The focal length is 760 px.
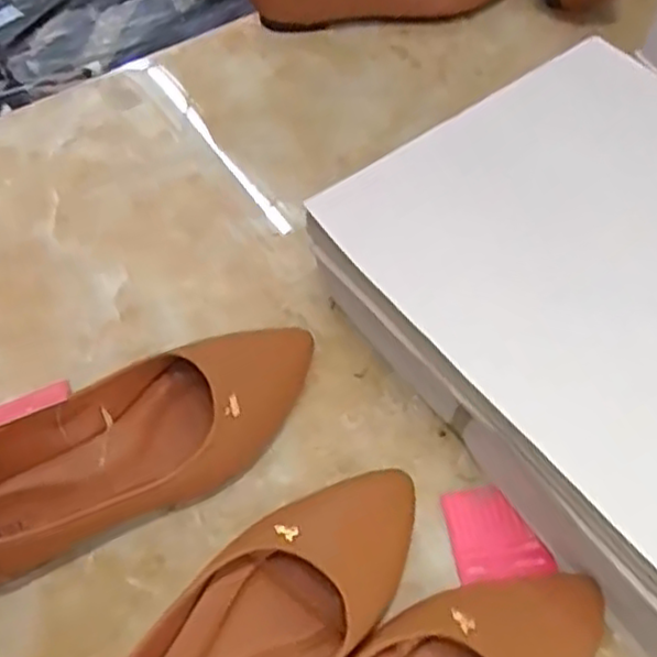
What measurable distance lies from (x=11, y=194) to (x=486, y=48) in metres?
0.419

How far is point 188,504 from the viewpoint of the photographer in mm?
440

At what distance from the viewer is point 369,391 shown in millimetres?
491

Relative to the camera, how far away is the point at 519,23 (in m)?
0.679

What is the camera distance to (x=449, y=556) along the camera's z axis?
43.5cm

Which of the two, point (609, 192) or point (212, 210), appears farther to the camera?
point (212, 210)

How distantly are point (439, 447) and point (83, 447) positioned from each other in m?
0.215

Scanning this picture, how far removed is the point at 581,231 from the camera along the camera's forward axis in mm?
482

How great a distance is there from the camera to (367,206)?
1.535ft

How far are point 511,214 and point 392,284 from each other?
3.40 inches

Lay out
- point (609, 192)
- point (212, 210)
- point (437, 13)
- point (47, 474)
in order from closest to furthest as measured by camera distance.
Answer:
point (47, 474) → point (609, 192) → point (212, 210) → point (437, 13)

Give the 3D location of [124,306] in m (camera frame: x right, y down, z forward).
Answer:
(-0.139, -0.015, 0.514)

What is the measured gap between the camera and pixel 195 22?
2.344 ft

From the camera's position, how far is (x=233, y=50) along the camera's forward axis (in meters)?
0.656

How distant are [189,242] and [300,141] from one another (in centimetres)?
13.5

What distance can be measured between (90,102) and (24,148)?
0.067 meters

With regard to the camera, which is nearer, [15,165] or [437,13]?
[15,165]

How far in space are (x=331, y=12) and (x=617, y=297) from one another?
368 mm

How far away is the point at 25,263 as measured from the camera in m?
0.531

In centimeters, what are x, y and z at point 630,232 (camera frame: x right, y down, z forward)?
(19.0, -6.1, 48.5)

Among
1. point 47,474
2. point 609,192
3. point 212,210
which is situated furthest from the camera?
point 212,210

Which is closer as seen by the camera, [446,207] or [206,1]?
[446,207]

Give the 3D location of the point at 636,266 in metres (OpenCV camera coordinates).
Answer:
(0.193, -0.039, 0.482)
